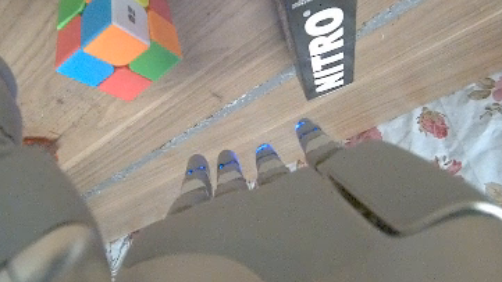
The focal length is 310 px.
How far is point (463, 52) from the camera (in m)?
0.356
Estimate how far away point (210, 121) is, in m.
0.368
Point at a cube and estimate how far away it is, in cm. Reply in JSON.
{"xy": [116, 40], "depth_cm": 15.9}
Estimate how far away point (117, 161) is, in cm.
41.0
